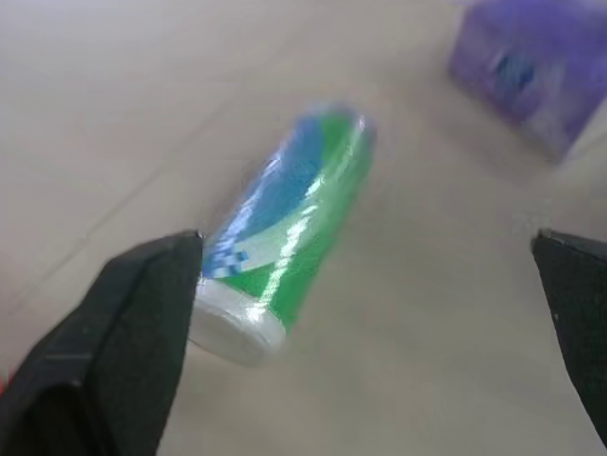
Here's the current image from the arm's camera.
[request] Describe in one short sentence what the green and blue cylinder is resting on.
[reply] The green and blue cylinder is on a pale beige surface.
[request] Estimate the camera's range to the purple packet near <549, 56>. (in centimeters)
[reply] about 26.8 cm
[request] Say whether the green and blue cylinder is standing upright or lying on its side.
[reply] Lying on its side
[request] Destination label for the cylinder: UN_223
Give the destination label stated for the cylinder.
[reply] UN_223
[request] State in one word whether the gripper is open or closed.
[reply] Open
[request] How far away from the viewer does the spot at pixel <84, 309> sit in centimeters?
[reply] about 6.7 cm
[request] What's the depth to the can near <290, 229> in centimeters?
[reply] about 21.3 cm
